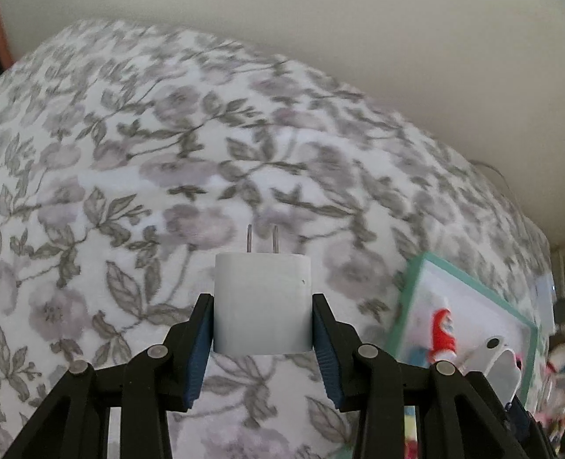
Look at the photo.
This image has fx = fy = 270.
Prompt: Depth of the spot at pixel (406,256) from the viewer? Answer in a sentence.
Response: That's 28.2 cm.

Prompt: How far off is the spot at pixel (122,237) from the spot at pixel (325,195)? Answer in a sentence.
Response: I get 20.9 cm.

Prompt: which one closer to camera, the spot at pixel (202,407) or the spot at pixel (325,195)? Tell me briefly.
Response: The spot at pixel (202,407), it seems.

